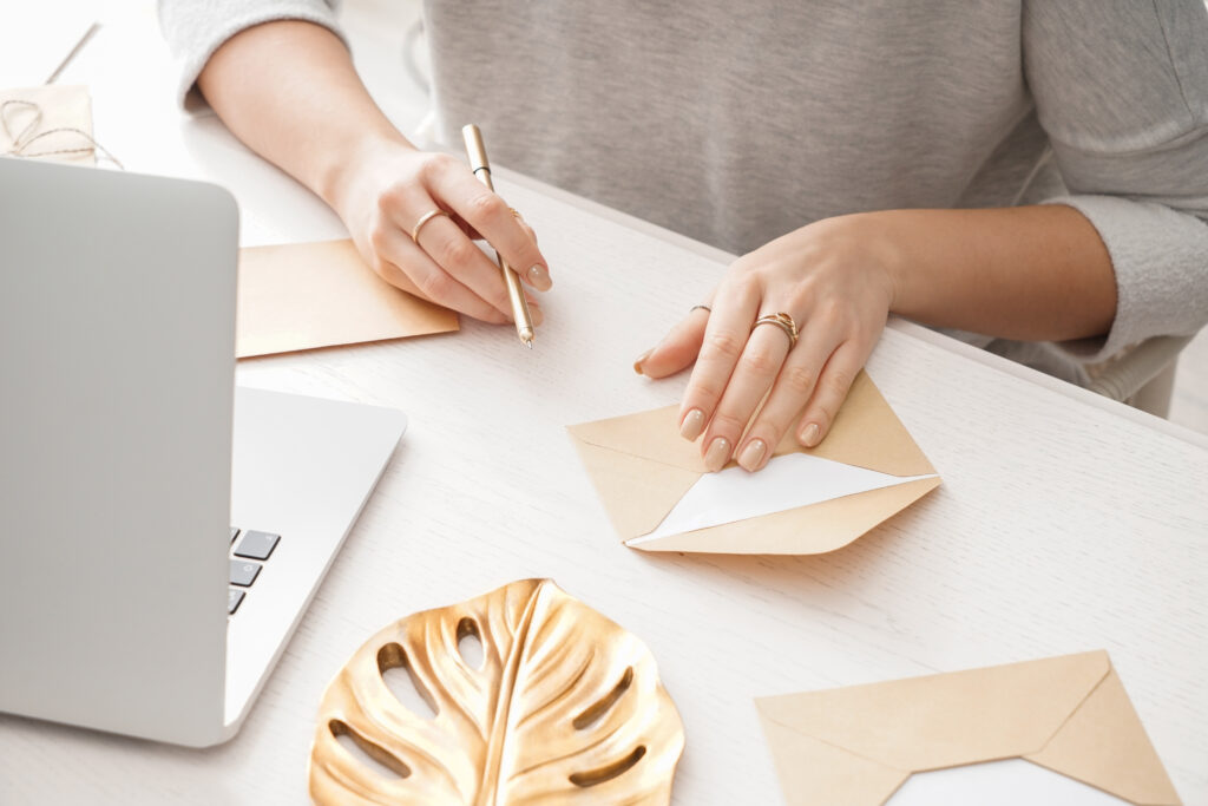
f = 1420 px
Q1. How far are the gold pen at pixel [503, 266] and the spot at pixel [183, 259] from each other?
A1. ~23.5 centimetres.

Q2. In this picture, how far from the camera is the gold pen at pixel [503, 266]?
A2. ~71.1 centimetres.

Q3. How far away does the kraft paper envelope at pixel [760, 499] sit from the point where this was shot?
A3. ~63.8 centimetres.

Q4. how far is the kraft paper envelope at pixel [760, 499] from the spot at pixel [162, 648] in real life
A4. ~26.3 centimetres.

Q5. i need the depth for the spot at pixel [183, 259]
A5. ~49.8 centimetres.

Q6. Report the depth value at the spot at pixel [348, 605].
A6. ~59.7 centimetres.

